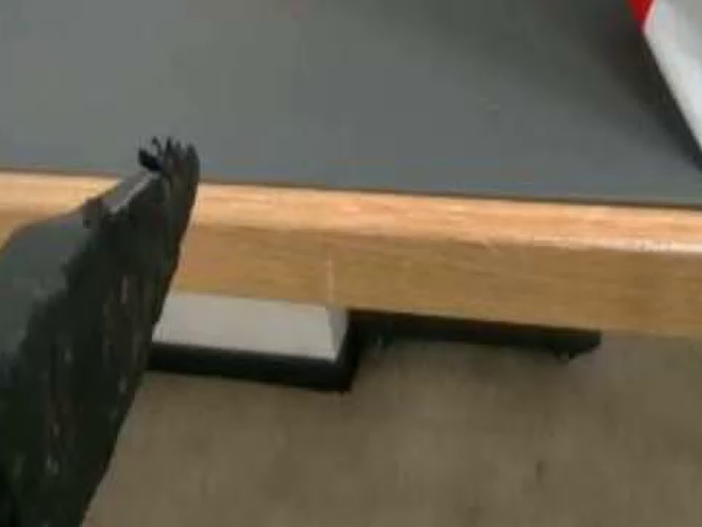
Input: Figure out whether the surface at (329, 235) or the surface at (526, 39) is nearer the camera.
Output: The surface at (329, 235)
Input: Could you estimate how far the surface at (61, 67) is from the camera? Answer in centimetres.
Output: 33.3 centimeters
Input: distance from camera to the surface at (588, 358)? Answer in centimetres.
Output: 122.9 centimeters
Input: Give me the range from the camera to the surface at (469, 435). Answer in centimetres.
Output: 117.2 centimeters
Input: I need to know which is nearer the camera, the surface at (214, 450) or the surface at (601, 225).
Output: The surface at (601, 225)
